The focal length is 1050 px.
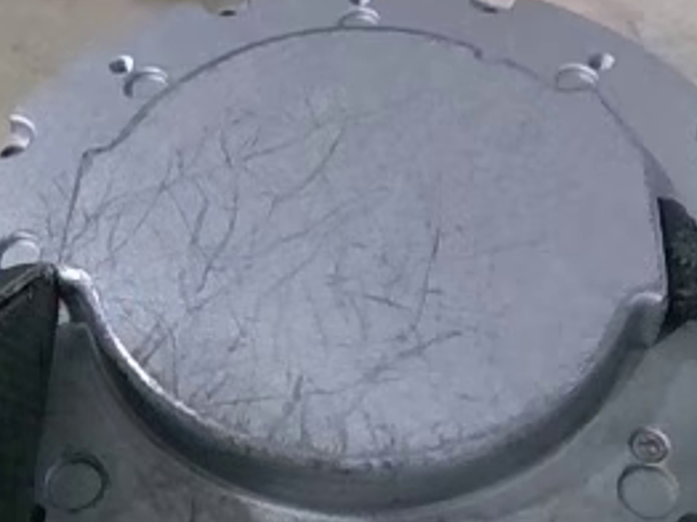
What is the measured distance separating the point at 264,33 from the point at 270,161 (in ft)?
0.076

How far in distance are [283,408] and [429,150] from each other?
0.032m

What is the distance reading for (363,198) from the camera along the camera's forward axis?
4.05 inches

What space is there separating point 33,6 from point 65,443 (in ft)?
0.378

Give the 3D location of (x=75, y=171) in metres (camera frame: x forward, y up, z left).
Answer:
(0.112, 0.010, 0.030)

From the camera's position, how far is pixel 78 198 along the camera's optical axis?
107 mm

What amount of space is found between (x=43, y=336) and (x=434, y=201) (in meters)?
0.039

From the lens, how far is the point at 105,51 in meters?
0.122

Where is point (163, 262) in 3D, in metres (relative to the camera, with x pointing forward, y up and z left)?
(0.100, 0.000, 0.018)

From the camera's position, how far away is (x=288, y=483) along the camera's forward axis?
0.089 meters

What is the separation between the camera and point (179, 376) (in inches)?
3.65

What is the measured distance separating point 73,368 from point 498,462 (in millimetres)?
41

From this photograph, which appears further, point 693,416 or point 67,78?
point 67,78

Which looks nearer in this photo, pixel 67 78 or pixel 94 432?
pixel 94 432

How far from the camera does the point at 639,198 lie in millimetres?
102

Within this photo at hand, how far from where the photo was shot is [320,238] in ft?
0.330

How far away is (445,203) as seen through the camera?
10.2 cm

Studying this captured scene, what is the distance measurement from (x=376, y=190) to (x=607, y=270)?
2.3 cm

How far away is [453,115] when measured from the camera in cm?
10.8

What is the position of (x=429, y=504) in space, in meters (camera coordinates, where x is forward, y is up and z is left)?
(0.090, -0.021, -0.007)

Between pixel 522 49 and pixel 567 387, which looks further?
pixel 522 49
